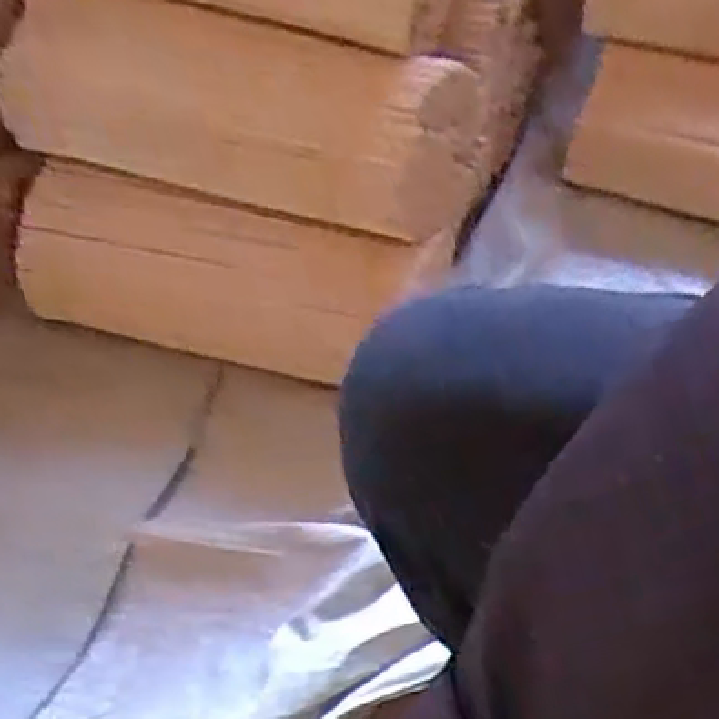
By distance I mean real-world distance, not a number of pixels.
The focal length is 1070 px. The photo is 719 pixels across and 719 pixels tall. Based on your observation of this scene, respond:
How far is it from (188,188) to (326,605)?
351mm

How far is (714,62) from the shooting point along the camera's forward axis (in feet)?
3.136

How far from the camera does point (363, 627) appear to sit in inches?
26.61

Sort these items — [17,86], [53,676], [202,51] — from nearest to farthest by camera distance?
1. [53,676]
2. [202,51]
3. [17,86]

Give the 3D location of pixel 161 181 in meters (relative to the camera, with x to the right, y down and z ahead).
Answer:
(-0.151, -0.137, 0.889)

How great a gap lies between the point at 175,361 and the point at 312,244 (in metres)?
0.152

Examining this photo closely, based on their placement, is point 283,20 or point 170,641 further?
point 283,20

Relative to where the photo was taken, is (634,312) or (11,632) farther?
(11,632)

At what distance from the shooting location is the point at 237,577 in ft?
2.534

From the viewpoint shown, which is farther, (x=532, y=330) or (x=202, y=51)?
(x=202, y=51)

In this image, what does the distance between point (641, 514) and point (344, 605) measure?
467 millimetres

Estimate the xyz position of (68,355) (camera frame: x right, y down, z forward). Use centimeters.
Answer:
(-22.9, 0.0, 90.4)

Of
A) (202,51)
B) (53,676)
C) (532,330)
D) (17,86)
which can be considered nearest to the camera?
(532,330)

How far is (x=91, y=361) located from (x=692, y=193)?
0.542m

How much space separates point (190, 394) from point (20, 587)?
194 mm

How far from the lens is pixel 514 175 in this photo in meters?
1.024

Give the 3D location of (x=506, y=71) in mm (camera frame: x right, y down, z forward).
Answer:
(128, -245, 935)

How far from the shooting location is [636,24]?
95.0 cm

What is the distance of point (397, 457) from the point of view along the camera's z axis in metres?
0.352

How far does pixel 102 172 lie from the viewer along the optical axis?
90.0 centimetres

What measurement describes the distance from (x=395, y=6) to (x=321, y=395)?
301 millimetres

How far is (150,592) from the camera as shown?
0.780m

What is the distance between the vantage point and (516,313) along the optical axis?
1.128ft
